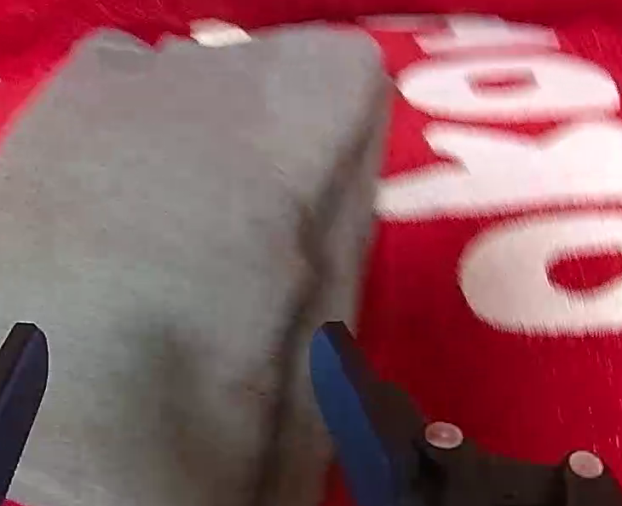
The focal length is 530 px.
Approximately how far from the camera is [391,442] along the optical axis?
8.5 cm

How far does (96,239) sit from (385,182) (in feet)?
0.446

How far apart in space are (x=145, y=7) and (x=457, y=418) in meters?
0.334

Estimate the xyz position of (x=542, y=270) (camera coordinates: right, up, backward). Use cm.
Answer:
(9.9, -0.9, -20.7)

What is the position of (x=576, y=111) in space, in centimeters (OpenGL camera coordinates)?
(15.6, 7.3, -26.5)

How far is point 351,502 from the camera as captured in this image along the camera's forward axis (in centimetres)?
16.3

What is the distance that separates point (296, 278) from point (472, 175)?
0.353 feet

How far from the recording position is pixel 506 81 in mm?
290

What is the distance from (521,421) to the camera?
172 millimetres

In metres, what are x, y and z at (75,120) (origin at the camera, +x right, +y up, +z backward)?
(-0.125, 0.071, -0.254)

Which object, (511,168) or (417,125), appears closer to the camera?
(511,168)

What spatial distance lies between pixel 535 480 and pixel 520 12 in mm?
323

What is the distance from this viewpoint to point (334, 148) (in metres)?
0.237

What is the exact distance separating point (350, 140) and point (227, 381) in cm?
12.9

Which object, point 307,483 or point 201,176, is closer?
point 307,483

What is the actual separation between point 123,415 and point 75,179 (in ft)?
0.388

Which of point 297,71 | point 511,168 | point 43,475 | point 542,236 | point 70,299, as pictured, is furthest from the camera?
point 297,71

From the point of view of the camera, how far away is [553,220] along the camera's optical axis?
0.222m

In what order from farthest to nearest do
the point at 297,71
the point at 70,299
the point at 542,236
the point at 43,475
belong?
1. the point at 297,71
2. the point at 542,236
3. the point at 70,299
4. the point at 43,475

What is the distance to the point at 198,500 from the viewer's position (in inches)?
5.85

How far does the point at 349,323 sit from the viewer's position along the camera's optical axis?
20.1 cm

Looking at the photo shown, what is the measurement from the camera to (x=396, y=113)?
28.3 cm

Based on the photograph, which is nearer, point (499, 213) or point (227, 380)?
point (227, 380)
